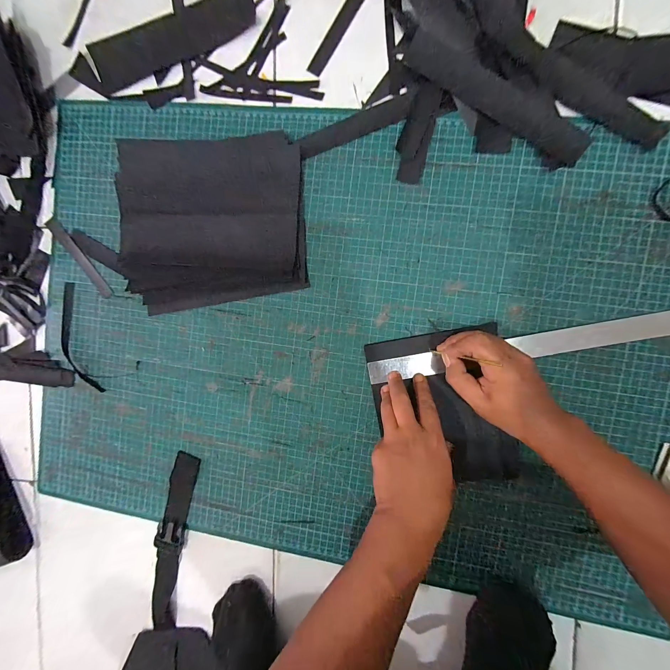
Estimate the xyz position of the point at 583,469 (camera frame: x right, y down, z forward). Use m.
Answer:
(0.227, 0.123, 0.258)

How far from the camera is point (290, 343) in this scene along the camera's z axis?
38.5cm

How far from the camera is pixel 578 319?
333mm

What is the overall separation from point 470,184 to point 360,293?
0.187 metres

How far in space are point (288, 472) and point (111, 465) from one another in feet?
0.917

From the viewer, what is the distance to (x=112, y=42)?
0.391 m

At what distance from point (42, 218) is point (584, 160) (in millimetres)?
739

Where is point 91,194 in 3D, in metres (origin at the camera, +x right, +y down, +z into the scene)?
(-0.359, -0.207, 0.416)

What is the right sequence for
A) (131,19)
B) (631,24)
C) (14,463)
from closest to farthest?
(631,24) < (131,19) < (14,463)

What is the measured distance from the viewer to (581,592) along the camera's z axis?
0.353 m

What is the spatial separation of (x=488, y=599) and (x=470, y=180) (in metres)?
0.535

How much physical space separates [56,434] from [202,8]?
2.131 ft

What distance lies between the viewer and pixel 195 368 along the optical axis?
0.403 metres

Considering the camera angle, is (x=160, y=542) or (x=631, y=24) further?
(x=160, y=542)

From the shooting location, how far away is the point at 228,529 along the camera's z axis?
0.411 metres

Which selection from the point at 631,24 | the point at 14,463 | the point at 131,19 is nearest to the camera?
the point at 631,24

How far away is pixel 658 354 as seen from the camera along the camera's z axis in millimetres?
326

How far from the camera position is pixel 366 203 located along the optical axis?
36.1 cm

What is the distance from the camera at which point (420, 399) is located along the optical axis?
32.5cm

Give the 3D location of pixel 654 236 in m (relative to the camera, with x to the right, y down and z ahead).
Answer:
(0.364, -0.112, 0.321)

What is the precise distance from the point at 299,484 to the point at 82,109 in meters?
0.622

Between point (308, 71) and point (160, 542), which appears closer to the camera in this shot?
point (308, 71)

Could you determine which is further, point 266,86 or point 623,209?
point 266,86
